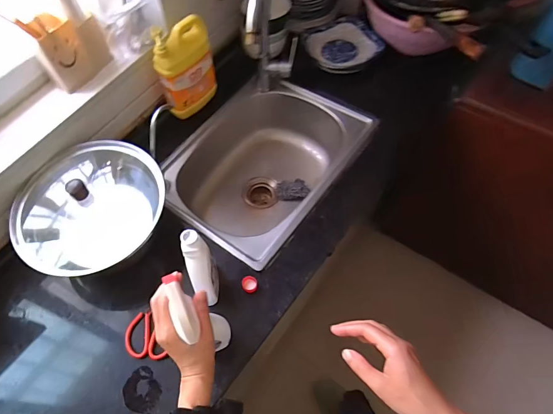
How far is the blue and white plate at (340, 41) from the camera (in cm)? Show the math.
Endpoints: (317, 65), (367, 25)
Actual size ≈ 17.8 cm
Apparent size = √((367 − 317)² + (65 − 25)²) = 64 px
Focal length ≈ 360 px
Distance = focal length × actual size / apparent size = 360 × 17.8 / 64 = 100.1 cm
